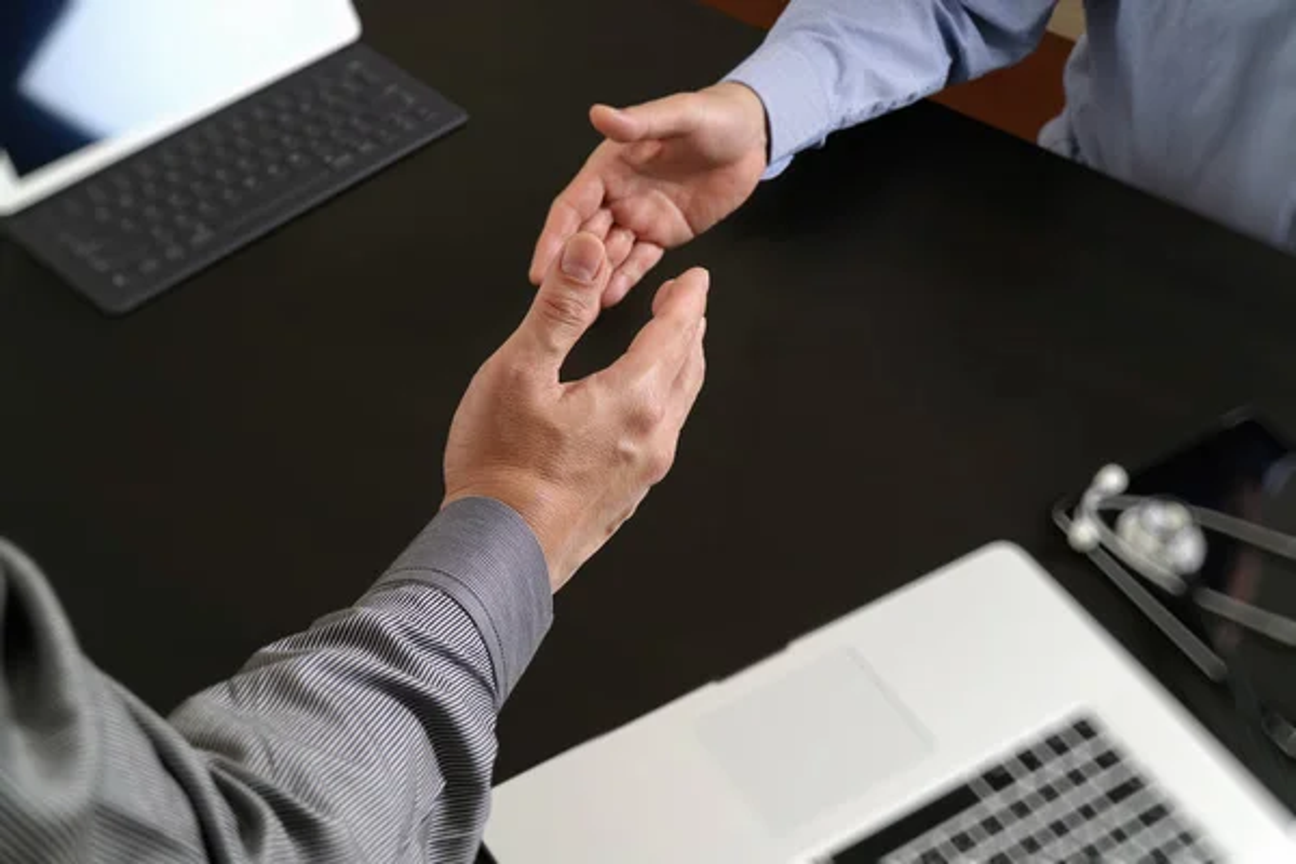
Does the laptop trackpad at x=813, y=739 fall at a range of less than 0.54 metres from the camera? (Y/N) N
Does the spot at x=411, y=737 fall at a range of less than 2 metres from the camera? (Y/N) Y
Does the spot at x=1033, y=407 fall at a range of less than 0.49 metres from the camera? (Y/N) N
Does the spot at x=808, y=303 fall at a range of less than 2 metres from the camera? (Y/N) Y
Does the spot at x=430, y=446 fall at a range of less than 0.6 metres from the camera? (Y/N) N
